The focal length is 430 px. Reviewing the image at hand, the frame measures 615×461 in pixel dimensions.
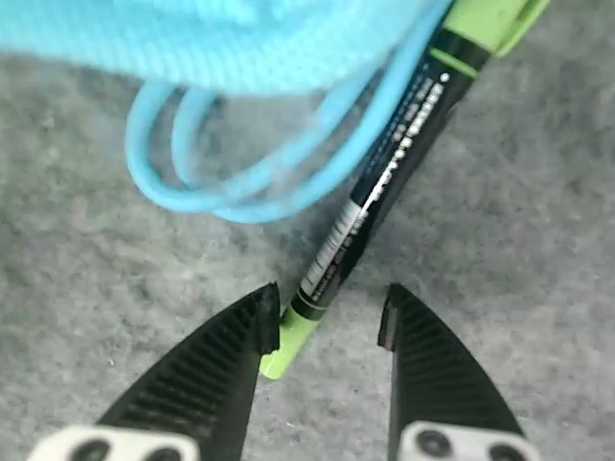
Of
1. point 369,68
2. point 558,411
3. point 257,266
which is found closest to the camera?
point 369,68

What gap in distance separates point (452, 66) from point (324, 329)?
81mm

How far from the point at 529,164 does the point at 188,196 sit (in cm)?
8.9

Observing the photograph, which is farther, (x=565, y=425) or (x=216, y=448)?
(x=565, y=425)

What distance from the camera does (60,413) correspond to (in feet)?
0.50

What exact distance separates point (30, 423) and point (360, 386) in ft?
0.39

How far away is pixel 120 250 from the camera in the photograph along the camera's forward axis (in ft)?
0.40

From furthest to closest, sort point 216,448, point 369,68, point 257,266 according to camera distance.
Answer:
point 257,266, point 369,68, point 216,448

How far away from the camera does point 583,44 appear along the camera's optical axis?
0.10 meters

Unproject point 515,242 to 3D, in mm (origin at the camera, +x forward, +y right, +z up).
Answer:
(120, 55, -3)

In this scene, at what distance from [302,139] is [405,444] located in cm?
7.1

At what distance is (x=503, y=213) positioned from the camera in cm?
11.7

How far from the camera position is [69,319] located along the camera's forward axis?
0.439 ft

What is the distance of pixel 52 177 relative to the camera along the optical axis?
11.5 cm

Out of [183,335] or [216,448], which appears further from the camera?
[183,335]

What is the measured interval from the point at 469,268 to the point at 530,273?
0.02m

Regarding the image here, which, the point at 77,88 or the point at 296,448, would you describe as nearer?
the point at 77,88

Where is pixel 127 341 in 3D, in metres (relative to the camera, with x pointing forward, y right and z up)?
(0.137, -0.059, -0.035)

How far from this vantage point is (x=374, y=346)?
136mm

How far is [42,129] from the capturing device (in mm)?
109

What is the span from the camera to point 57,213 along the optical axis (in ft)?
0.39

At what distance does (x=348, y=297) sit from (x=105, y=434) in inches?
2.88

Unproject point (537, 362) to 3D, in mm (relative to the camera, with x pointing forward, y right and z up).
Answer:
(137, 70, -41)
